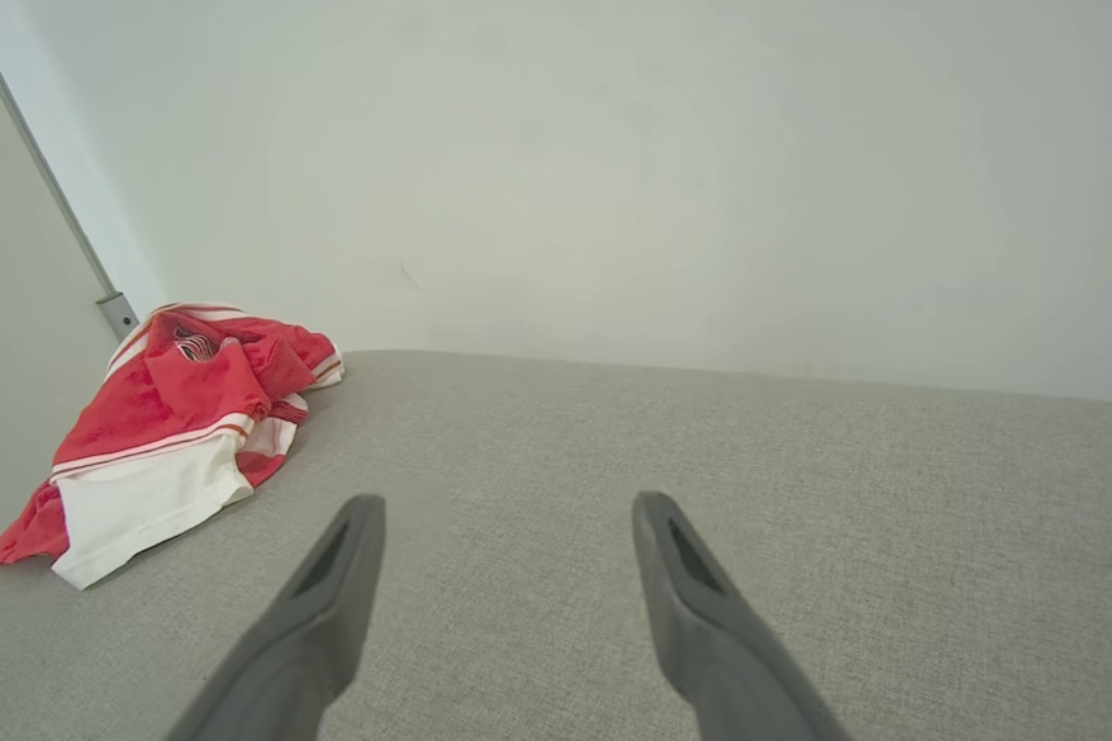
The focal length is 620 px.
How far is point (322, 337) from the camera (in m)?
0.52
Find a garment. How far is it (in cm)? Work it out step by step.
Pixel: (179, 438)
Edges: (75, 585), (261, 318)
Apparent size = √((261 − 75)² + (585 − 318)²) = 325 px
Real size ≈ 23.2 cm
Depth = focal length × real size ÷ apparent size = 620 × 23.2 ÷ 325 = 44.3 cm
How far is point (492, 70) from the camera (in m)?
0.55
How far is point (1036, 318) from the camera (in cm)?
43.4
